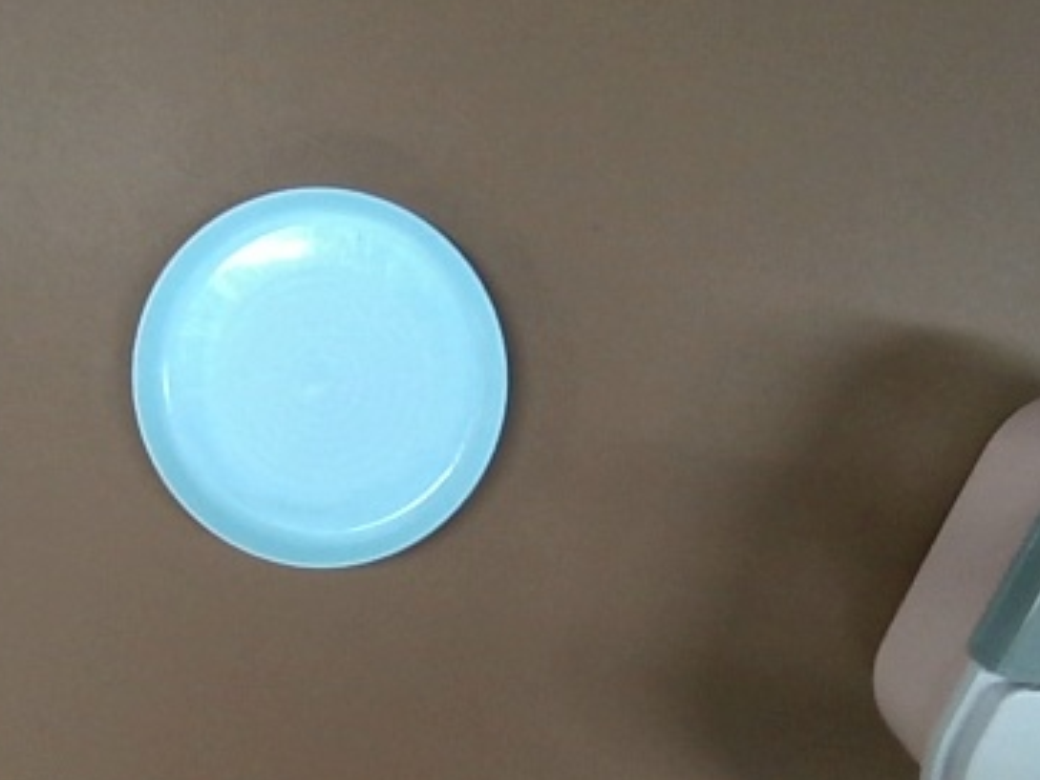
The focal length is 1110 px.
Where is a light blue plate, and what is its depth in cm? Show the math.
Pixel: (322, 371)
Edge pixels: (319, 190), (319, 566)
Apparent span = 566 − 190 = 376 px
True span ≈ 18.5 cm
Distance from the camera = focal length × true span / apparent span = 1110 × 18.5 / 376 = 54.6 cm
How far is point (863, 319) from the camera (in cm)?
54.2
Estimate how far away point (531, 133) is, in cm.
53.4
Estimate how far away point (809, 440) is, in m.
0.556
